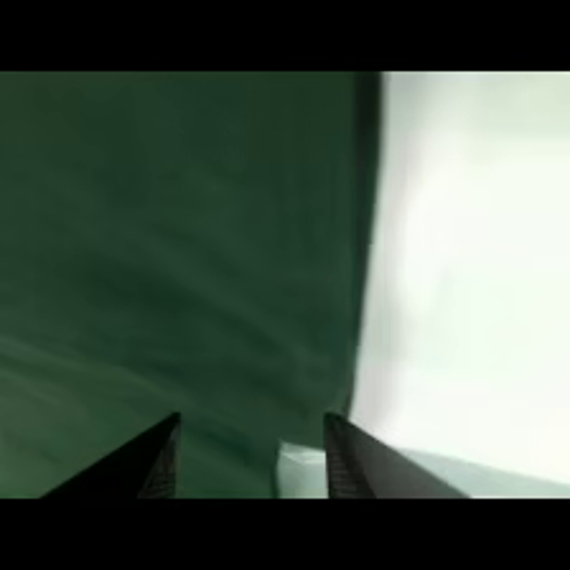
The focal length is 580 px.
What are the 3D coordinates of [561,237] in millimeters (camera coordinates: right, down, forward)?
(88, -22, 165)

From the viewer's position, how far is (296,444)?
0.863 feet

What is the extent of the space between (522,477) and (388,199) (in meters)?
0.125

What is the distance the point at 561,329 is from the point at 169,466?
0.129 m

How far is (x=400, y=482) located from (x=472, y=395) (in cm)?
8.5

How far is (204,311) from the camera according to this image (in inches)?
9.22

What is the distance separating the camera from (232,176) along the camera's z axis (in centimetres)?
19.2

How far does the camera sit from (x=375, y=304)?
0.203m

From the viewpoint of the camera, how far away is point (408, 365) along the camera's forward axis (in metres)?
0.214

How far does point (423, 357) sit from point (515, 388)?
0.032m

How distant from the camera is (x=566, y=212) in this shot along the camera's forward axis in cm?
16.1

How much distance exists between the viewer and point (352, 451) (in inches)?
6.41

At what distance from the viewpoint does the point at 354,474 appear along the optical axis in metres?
0.160

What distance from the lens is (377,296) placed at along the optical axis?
0.200 m

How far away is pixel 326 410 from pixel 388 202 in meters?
0.099

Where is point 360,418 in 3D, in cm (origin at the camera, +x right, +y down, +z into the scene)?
(4.6, 4.2, 23.9)

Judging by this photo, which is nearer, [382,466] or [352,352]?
[382,466]

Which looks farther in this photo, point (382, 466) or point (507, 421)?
point (507, 421)

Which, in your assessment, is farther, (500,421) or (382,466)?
(500,421)

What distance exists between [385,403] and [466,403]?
3.0cm

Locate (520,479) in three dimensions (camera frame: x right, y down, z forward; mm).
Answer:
(105, 63, 226)
